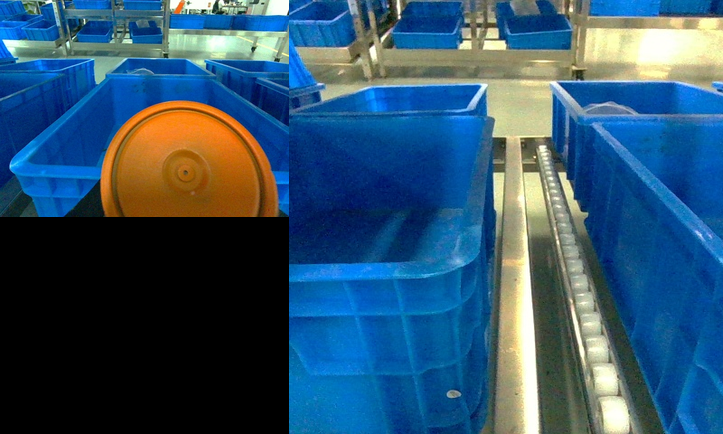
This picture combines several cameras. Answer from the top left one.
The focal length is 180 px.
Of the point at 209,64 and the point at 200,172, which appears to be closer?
the point at 200,172

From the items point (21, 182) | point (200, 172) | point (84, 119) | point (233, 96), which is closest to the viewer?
point (200, 172)

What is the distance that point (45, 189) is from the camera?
0.553ft

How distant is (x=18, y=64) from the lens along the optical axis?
85.3cm

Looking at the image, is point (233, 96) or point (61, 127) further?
point (233, 96)

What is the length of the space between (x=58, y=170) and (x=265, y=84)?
0.57m

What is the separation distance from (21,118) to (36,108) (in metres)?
0.06

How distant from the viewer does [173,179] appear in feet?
0.26

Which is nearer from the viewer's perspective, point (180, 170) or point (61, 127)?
point (180, 170)

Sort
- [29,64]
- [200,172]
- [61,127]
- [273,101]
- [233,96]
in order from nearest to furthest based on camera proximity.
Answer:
[200,172], [61,127], [233,96], [273,101], [29,64]

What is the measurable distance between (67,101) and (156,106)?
2.260 feet

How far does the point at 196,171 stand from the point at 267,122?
0.26 meters

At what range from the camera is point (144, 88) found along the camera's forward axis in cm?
55.9

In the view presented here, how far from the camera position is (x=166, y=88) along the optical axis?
22.04 inches

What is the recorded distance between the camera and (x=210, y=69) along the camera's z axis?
3.034 ft

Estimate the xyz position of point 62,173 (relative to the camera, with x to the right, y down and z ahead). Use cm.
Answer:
(-7.4, 5.3, 15.7)

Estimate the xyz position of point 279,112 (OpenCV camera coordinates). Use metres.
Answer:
(0.354, 0.000, 0.483)

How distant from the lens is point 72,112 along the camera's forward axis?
28.3 cm

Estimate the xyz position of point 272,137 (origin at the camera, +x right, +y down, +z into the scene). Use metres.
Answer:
(0.183, 0.037, 0.265)

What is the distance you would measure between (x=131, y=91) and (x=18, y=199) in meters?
0.37

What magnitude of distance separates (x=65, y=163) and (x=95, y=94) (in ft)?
0.59

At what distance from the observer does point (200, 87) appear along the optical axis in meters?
0.56

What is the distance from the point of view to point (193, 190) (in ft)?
0.26
